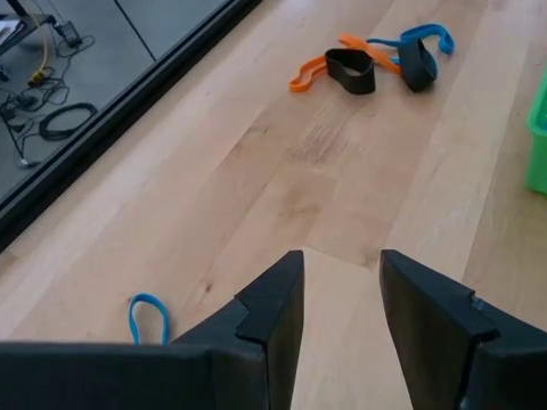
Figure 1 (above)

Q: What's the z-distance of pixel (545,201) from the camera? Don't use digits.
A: Twenty-one centimetres
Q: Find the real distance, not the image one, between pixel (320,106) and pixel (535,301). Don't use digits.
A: Twenty-one centimetres
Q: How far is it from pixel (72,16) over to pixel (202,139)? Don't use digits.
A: Three hundred eight centimetres
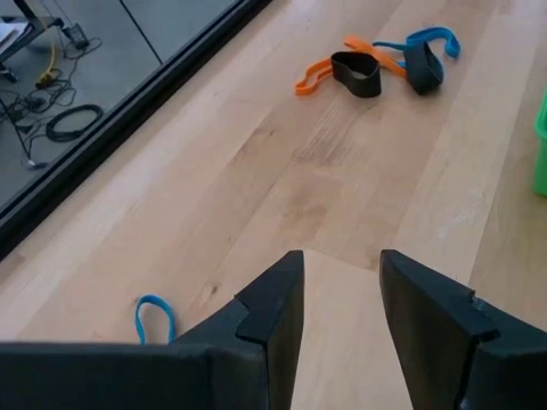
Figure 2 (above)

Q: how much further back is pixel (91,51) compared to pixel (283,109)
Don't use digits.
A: Two hundred ten centimetres
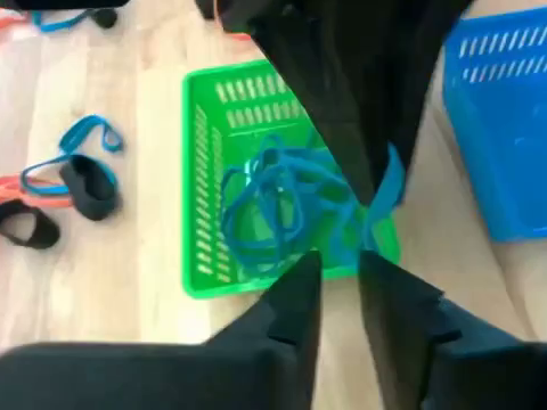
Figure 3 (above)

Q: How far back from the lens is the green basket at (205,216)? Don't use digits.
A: Twenty-three centimetres
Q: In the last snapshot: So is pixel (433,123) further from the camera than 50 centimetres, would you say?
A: No
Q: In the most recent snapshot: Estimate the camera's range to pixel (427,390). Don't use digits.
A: Six centimetres
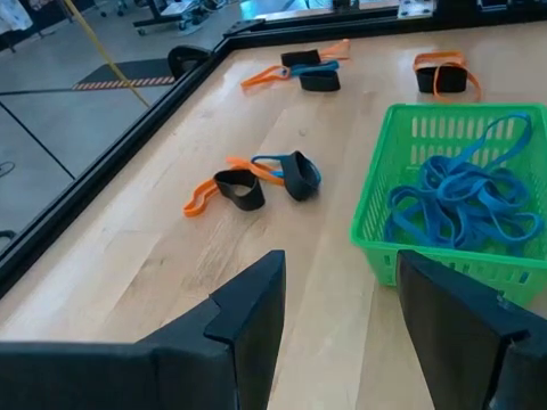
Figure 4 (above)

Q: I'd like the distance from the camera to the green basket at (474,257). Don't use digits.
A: Seventeen centimetres
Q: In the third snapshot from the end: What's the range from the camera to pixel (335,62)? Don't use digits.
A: Thirty-one centimetres
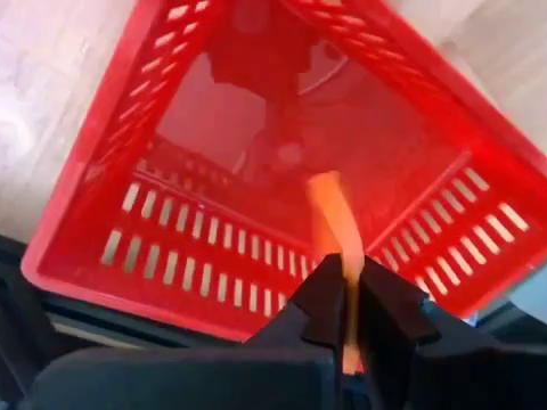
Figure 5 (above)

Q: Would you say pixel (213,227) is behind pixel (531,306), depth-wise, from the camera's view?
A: No
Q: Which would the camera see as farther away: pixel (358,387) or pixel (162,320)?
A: Pixel (358,387)
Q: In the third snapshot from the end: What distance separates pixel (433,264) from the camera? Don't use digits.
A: Twenty-three centimetres
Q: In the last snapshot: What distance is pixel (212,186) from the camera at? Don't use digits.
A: Sixteen centimetres
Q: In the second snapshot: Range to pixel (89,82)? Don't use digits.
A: Two hundred eighteen centimetres
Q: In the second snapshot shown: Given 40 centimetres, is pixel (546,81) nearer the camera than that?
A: Yes
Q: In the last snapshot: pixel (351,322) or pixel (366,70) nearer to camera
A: Pixel (351,322)
